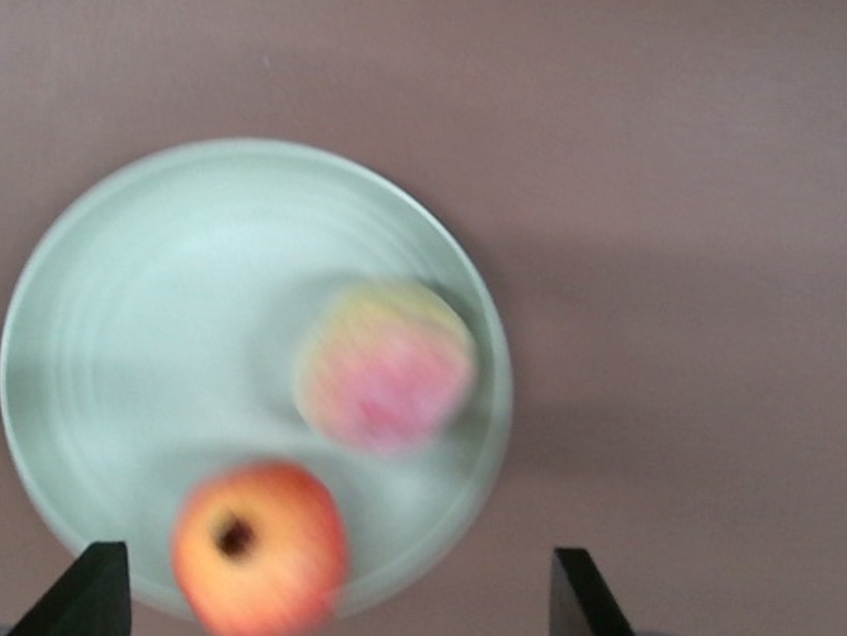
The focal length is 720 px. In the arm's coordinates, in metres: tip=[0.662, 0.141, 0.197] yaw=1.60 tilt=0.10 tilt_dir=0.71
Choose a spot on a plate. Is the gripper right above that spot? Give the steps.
Plate: pixel (171, 296)
Going straight down, the gripper lands at: (345, 398)
Error right in the image ≈ -0.080 m
Error up in the image ≈ 0.029 m
Image right, in the arm's axes = (cos(yaw), sin(yaw)) = (cos(1.60), sin(1.60)) = (-0.029, 1.000)
Image up, in the arm's axes = (-sin(yaw), cos(yaw)) = (-1.000, -0.029)
Move = error right · image right + error up · image up = -0.080 · (-0.029, 1.000) + 0.029 · (-1.000, -0.029) = (-0.027, -0.081) m
New position = tip + move = (0.662, 0.141) + (-0.027, -0.081) = (0.635, 0.060) m
Length of the move = √((-0.027)² + (-0.081)²) = 0.085 m
Lined up (within 0.02 m)? 0.085 ≥ 0.02, so no
